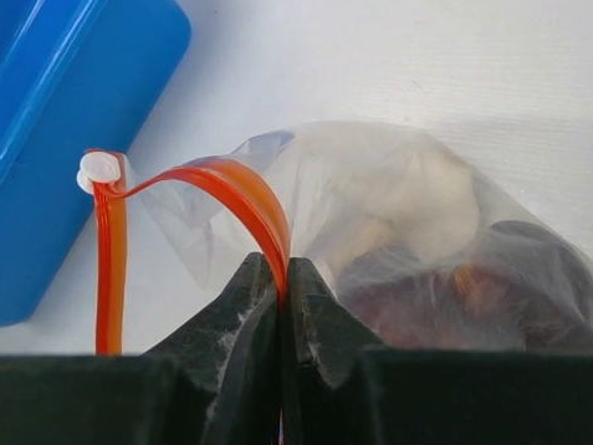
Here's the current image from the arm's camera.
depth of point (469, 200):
34.2 cm.
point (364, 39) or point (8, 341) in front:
Point (364, 39).
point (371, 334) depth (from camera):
8.9 cm.
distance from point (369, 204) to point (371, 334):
28.2 cm.
